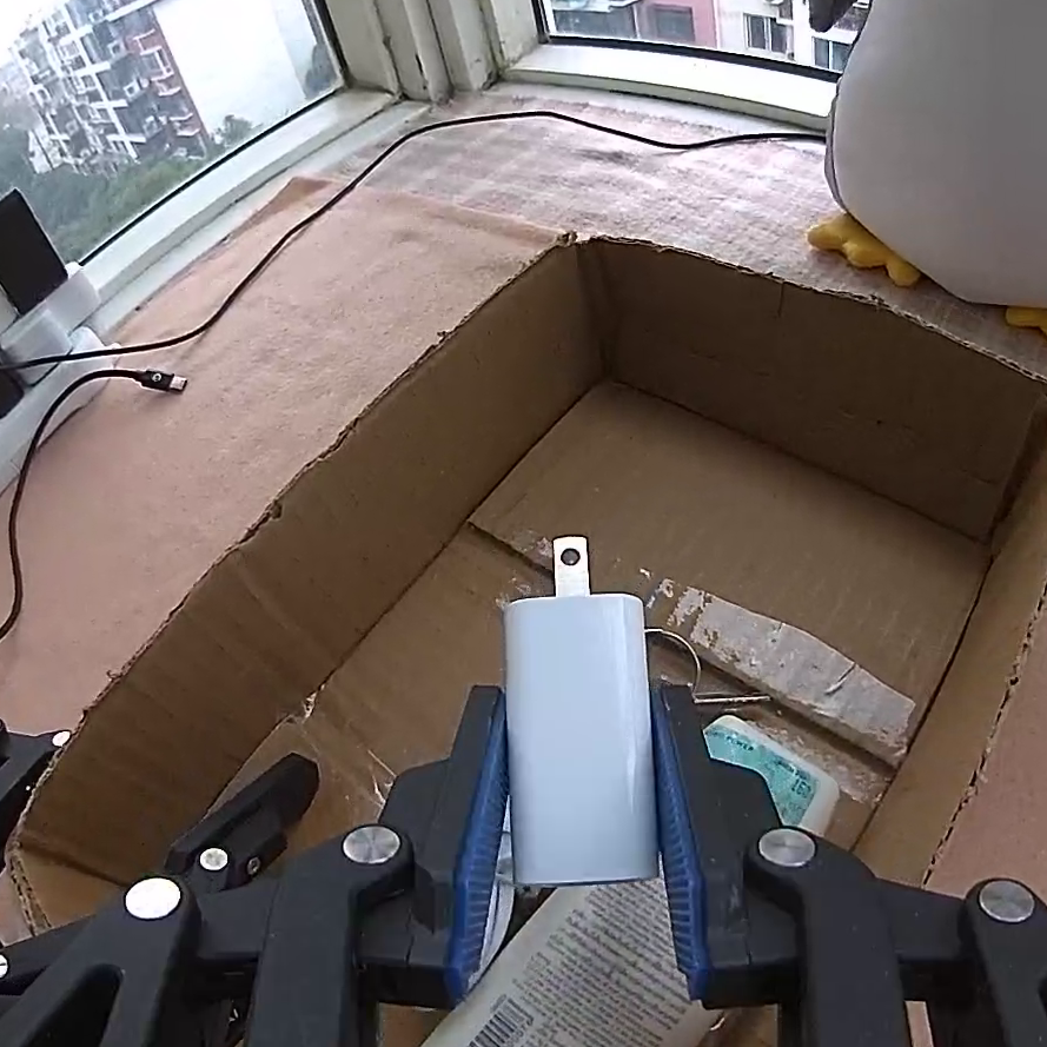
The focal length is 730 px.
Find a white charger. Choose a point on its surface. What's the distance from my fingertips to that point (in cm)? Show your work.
Where the fingertips would meet: pixel (584, 721), depth ≈ 12.9 cm
White charger: pixel (583, 804), depth ≈ 10.0 cm
Ahead = object depth − fingertip depth = 10.0 − 12.9 = -2.9 cm
Right of the fingertips ≈ 0.0 cm
Down from the fingertips ≈ 0.5 cm
Total distance = √(ahead² + right² + down²) = √((-2.9)² + 0.0² + 0.5²) = 2.9 cm
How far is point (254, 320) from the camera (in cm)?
34.6
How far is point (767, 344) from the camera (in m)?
0.213
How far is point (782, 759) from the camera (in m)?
0.157
